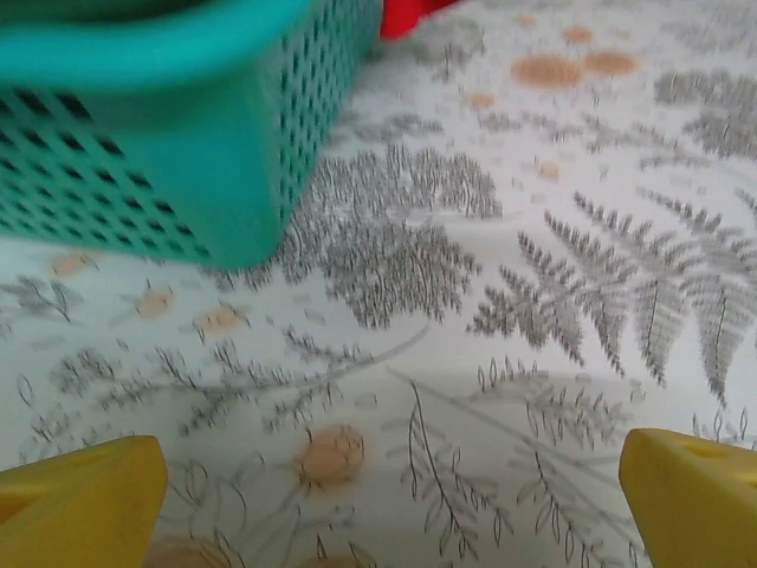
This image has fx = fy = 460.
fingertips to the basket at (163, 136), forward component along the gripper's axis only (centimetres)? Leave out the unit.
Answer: 4.1
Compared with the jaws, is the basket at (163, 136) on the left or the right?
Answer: left
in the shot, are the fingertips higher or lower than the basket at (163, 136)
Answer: lower
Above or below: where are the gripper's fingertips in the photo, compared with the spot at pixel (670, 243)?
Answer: below
